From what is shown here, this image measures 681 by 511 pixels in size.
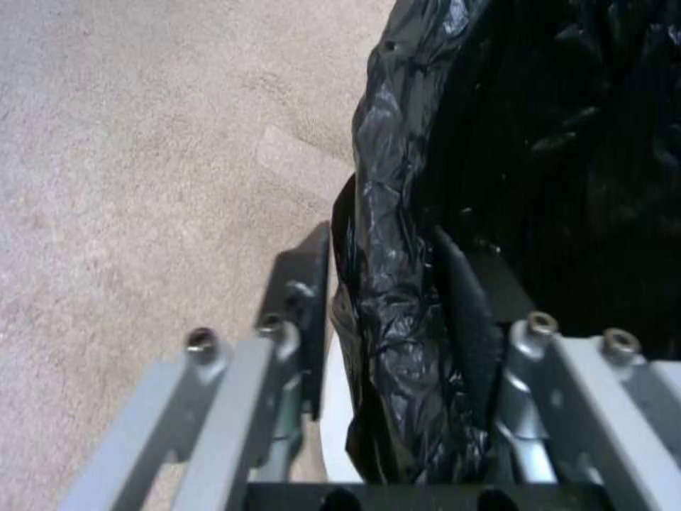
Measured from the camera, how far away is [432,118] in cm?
10.9

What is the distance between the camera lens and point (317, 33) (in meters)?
0.447

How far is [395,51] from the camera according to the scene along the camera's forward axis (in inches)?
4.66

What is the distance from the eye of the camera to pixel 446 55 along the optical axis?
0.367ft

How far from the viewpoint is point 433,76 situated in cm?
11.2

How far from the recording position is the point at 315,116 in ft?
1.446
